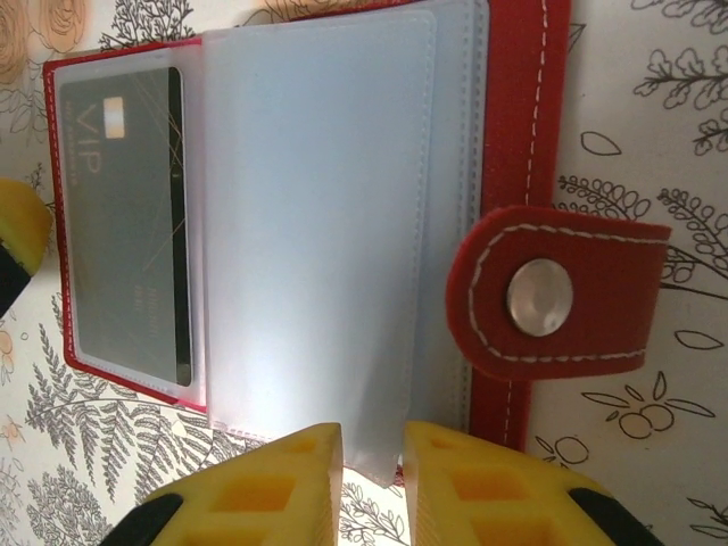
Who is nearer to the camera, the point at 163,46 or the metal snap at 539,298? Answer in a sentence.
The metal snap at 539,298 sits closer.

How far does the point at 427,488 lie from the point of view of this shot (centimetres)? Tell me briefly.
Estimated at 6.5 cm.

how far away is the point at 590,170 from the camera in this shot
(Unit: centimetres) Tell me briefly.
Estimated at 7.8 cm.

